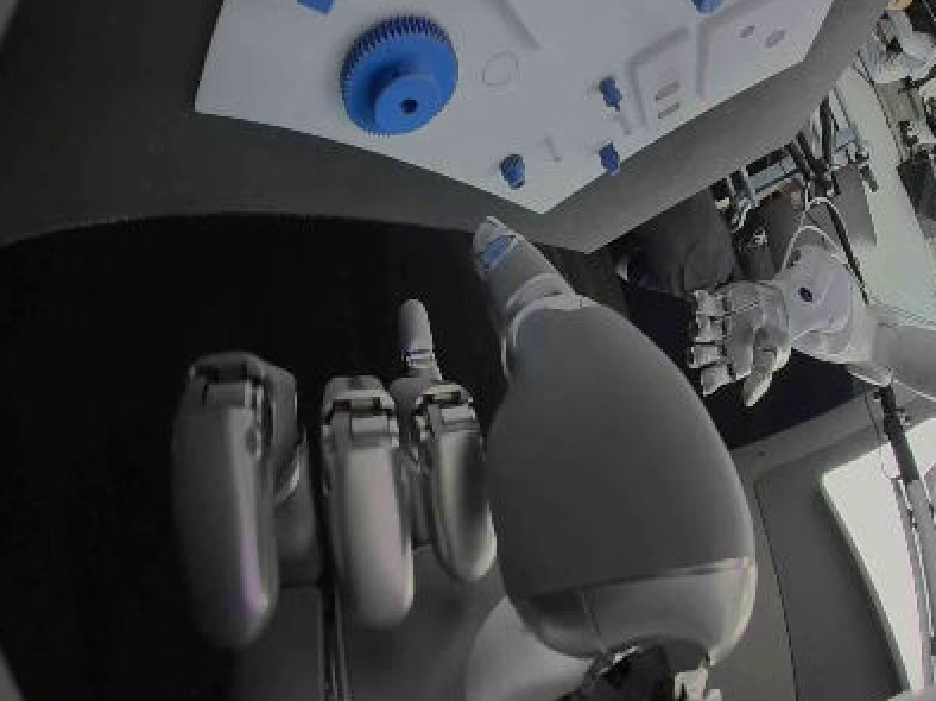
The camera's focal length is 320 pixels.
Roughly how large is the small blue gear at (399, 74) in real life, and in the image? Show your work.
Actual size ≈ 4.8 cm
Edges: (399, 17), (399, 134)
Size in pixels = 134 - 17 = 117 px
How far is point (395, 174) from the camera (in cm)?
21.5
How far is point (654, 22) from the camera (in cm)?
15.2
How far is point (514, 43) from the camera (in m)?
0.15
